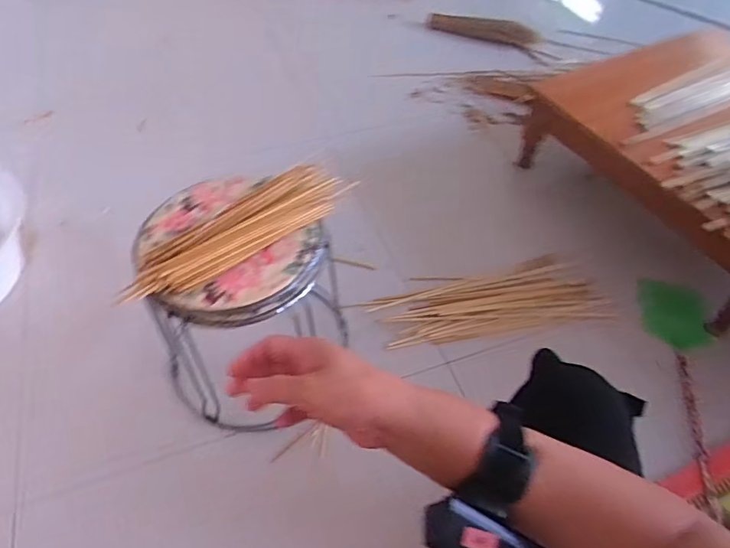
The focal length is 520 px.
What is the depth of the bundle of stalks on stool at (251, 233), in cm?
79.4
